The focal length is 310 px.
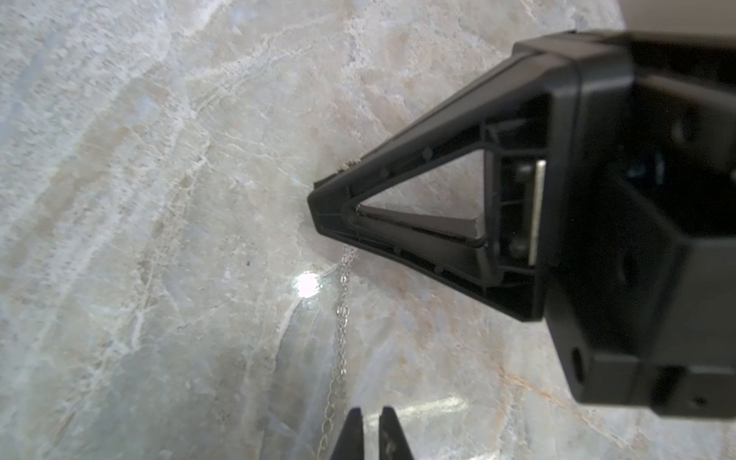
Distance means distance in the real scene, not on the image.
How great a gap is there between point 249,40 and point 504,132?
12.8 centimetres

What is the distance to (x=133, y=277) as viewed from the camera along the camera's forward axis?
10.8 centimetres

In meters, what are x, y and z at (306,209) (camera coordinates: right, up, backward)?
(-0.026, 0.008, -0.131)

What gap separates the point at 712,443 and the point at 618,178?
0.183 m

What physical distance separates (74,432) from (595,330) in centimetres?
14.6

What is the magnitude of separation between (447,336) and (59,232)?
5.75 inches

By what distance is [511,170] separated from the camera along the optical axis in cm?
7.8

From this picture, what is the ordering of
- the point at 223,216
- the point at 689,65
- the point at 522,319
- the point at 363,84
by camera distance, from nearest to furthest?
the point at 689,65 < the point at 522,319 < the point at 223,216 < the point at 363,84

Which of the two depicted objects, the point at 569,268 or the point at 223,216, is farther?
the point at 223,216

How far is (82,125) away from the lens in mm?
119

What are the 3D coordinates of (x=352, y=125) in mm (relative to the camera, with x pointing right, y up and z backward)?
(-7, 46, -148)

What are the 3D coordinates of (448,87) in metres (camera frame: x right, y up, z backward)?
(0.044, 0.072, -0.170)

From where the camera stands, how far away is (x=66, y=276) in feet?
0.341

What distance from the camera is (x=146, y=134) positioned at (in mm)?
124

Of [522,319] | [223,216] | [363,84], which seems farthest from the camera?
[363,84]

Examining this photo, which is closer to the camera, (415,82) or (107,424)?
(107,424)

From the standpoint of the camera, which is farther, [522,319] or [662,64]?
[522,319]

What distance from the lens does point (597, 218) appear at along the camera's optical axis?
0.231 feet

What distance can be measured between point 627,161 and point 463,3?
0.563 feet

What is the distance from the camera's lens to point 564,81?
64 millimetres

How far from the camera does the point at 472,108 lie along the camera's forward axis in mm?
77

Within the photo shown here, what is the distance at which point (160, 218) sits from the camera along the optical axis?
0.381ft
